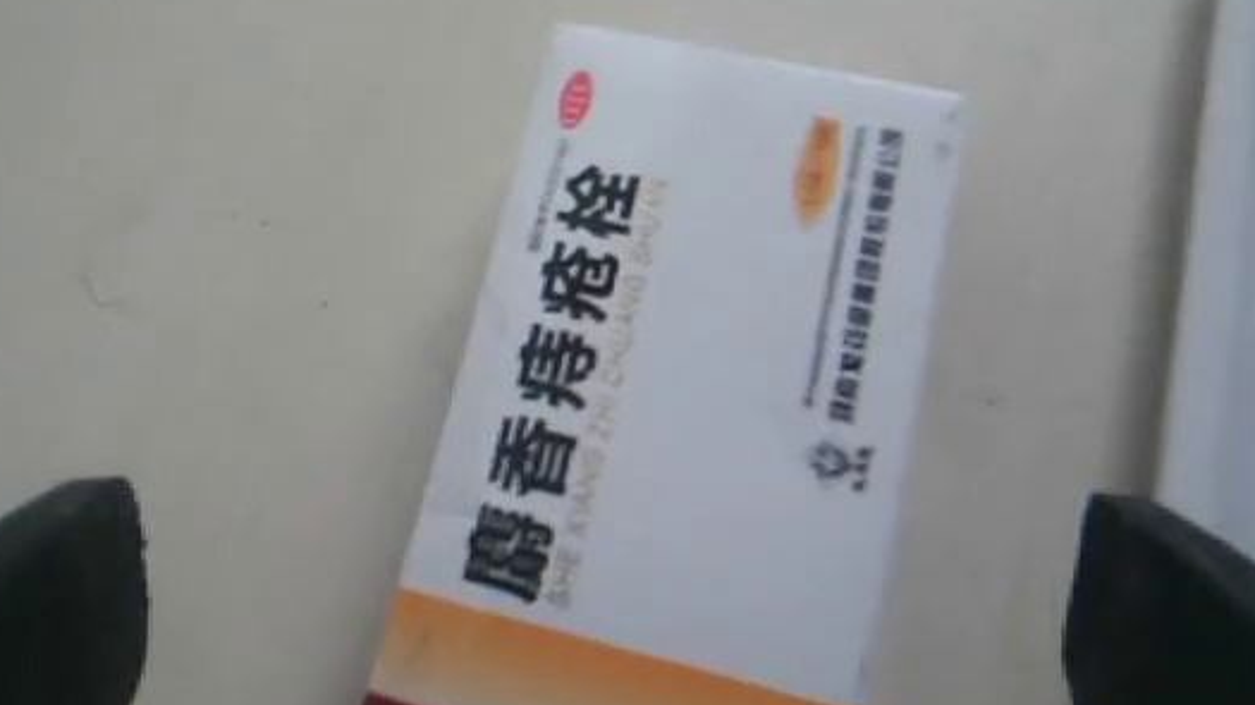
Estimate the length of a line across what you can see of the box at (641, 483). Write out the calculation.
Real size ≈ 5.3 cm
Endpoints: (438, 452), (892, 522)
Size in pixels = √((892 - 438)² + (522 - 452)²) = 459 px
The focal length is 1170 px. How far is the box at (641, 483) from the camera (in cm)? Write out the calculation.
Depth = focal length × real size / size in pixels = 1170 × 5.3 / 459 = 13.5 cm
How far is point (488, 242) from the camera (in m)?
0.193
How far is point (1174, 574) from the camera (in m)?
0.100
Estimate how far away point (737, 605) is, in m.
0.132
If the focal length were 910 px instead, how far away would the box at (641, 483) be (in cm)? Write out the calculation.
Depth = focal length × real size / size in pixels = 910 × 5.3 / 459 = 10.5 cm
